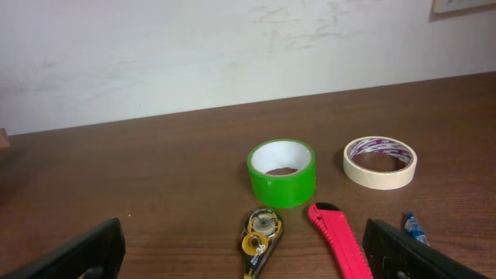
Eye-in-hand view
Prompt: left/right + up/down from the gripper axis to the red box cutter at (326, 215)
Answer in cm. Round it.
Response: right: 9, then down: 13

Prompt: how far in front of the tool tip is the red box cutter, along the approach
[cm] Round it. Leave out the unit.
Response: 15

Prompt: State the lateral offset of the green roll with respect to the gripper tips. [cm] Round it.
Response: right: 5

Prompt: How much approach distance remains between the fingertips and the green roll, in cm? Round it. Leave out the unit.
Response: 26

